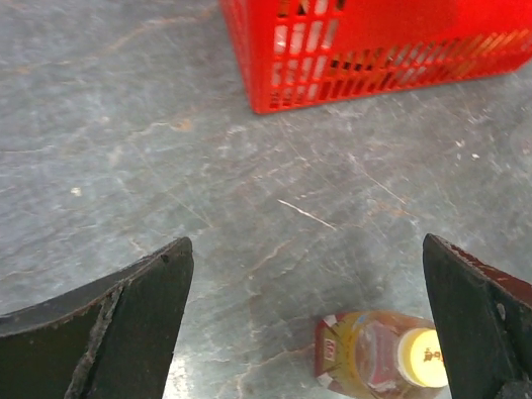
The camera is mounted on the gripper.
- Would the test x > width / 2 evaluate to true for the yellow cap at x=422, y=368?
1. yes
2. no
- 1
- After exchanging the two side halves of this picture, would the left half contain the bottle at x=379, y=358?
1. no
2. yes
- 2
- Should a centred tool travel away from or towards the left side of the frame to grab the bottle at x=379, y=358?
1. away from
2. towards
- 1
